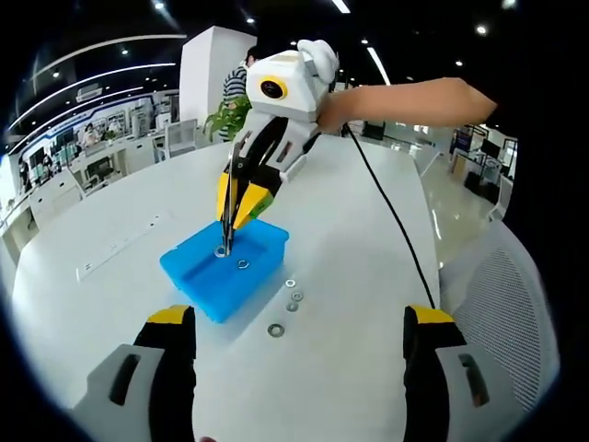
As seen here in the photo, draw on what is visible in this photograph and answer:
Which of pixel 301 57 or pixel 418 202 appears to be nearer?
pixel 301 57

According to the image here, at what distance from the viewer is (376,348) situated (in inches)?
7.44

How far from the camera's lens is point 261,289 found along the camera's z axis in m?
0.26

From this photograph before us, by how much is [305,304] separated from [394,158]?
1.21 meters

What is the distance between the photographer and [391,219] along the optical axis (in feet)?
1.49

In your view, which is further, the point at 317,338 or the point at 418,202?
the point at 418,202

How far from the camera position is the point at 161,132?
204.0cm

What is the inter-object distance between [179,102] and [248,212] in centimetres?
397.5

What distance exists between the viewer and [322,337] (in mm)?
205

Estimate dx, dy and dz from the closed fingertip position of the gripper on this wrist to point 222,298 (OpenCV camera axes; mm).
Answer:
(-87, 27, 76)

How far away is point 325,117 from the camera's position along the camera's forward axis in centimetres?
20.4

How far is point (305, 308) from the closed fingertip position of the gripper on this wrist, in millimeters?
138

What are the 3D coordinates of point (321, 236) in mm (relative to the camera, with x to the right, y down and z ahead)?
(47, 29, 379)

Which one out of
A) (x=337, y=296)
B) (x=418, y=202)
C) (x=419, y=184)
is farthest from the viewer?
(x=419, y=184)

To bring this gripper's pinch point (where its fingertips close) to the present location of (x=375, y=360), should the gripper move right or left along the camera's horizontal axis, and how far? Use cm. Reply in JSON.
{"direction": "right", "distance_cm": 8.9}

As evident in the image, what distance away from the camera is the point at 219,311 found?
194mm

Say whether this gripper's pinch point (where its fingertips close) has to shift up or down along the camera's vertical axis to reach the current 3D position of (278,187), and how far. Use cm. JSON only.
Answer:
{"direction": "up", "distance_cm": 9.1}

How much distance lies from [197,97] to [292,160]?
3.43m

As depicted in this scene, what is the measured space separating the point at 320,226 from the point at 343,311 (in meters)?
0.20

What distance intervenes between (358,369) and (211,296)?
0.21m

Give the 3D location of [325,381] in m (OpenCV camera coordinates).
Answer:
(0.030, 0.174, 0.156)

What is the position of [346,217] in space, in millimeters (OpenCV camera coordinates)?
(114, -8, 445)

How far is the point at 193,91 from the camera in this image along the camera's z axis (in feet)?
7.90

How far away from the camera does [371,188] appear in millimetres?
620

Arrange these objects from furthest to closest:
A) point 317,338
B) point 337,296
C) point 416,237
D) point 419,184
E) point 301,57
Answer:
point 419,184
point 416,237
point 337,296
point 317,338
point 301,57

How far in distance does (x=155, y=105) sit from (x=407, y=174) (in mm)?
6257
